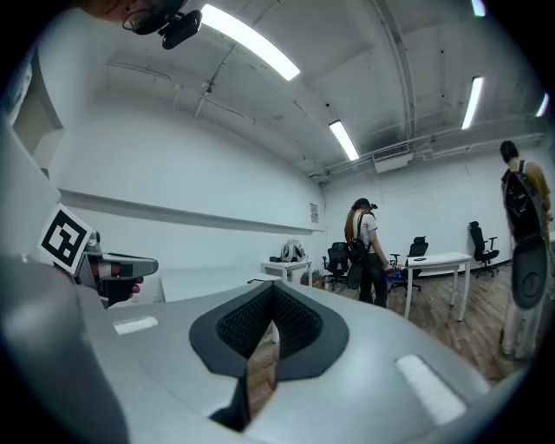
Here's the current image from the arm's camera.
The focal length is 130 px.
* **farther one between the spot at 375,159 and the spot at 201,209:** The spot at 375,159.
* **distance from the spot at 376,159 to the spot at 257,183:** 2.70 m.
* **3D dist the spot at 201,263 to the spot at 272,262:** 1.15 m.
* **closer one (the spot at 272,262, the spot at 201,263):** The spot at 201,263.
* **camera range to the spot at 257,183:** 2.29 m.
